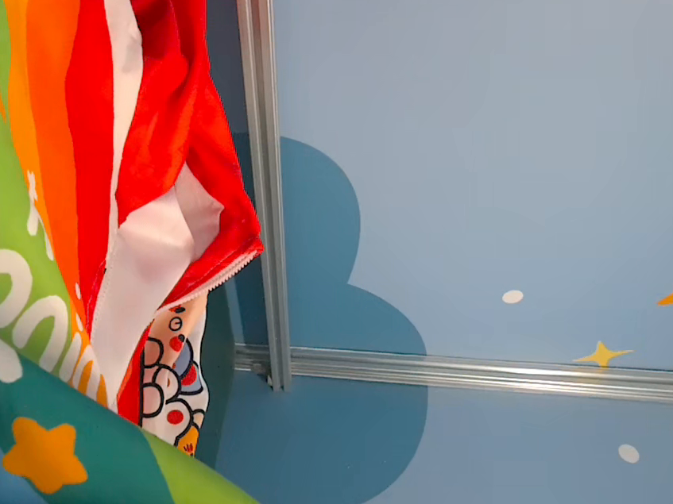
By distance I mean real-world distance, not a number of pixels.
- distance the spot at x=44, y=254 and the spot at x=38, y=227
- 0.9 centimetres.
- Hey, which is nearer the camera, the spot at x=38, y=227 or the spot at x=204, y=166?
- The spot at x=38, y=227.
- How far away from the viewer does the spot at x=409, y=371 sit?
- 90.1 centimetres.
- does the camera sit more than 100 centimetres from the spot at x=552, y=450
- No.
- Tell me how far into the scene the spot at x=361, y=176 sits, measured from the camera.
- 68.6 centimetres.
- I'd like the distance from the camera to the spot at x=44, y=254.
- 15.3 centimetres.
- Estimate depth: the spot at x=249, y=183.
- 65.8 centimetres.
